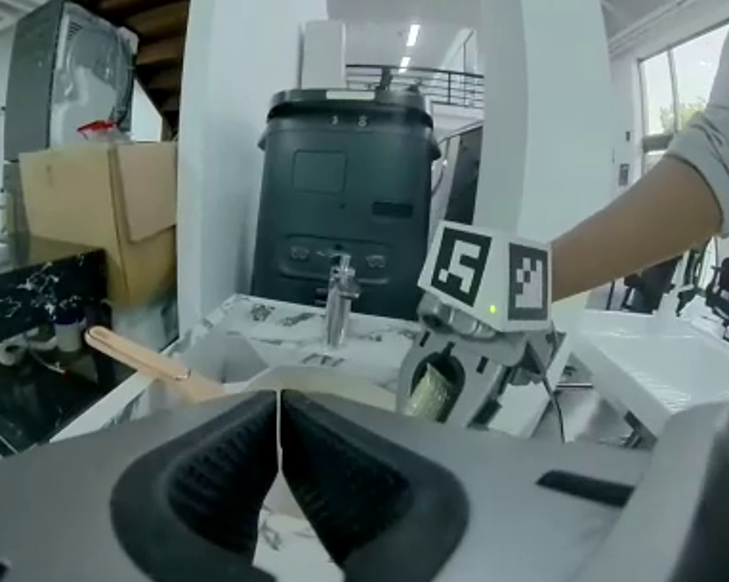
Q: How far apart, point to point, are the spot at [527, 180] and the spot at [138, 178]? Measure in millimeters.
A: The Euclidean distance from the spot at [527, 180] to the spot at [138, 178] measures 927 millimeters.
Q: Checking: how far is the faucet from my camera right now? Measure in millimeters.
A: In this image, the depth of the faucet is roughly 514 millimeters.
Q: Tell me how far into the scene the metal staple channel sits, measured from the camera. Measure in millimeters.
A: I can't find the metal staple channel in this picture.
